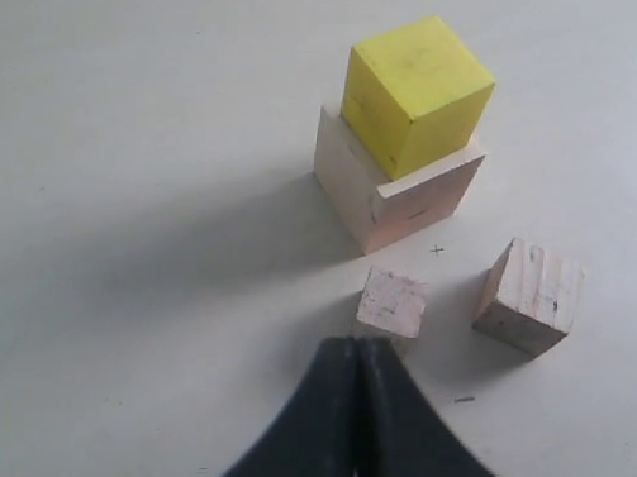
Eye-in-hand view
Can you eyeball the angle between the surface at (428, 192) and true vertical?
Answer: 1°.
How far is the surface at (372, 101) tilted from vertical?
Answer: 1°.
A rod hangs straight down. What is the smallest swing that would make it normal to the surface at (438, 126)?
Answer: 90°.
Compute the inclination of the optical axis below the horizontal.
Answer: 62°.
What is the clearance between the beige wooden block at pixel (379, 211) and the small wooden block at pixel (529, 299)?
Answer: 2 inches.
